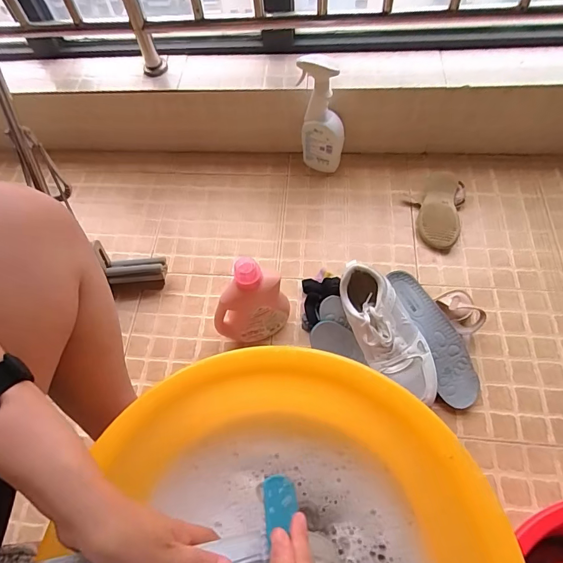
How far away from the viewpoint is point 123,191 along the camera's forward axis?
100.9 centimetres

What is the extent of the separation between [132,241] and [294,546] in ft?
2.53

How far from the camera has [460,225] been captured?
868mm

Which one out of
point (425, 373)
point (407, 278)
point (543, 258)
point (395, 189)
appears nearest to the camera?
point (425, 373)

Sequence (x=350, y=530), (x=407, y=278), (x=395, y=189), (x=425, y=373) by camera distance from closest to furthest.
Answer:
(x=350, y=530) → (x=425, y=373) → (x=407, y=278) → (x=395, y=189)

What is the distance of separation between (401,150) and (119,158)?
28.64 inches

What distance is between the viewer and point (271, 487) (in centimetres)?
36.0

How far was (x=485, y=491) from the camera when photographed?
33.6 centimetres

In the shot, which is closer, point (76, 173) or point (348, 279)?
point (348, 279)

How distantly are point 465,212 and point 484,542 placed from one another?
742mm

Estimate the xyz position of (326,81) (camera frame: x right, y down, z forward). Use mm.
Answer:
(90, -406, 805)

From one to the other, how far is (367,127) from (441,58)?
0.21 metres

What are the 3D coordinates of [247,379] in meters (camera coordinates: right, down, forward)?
(-0.035, 0.098, 0.400)

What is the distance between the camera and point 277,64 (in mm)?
923

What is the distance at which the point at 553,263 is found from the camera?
2.825ft

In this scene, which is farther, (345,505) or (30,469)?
(345,505)

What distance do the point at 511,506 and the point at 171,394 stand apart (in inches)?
23.61

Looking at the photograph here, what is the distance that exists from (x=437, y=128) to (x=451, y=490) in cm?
83.9

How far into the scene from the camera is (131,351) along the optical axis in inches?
32.06

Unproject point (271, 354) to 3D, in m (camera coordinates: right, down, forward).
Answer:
(-0.011, 0.074, 0.404)

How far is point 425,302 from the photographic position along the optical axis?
2.512 ft

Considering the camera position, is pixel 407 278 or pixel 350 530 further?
pixel 407 278

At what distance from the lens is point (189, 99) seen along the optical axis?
90.6 centimetres
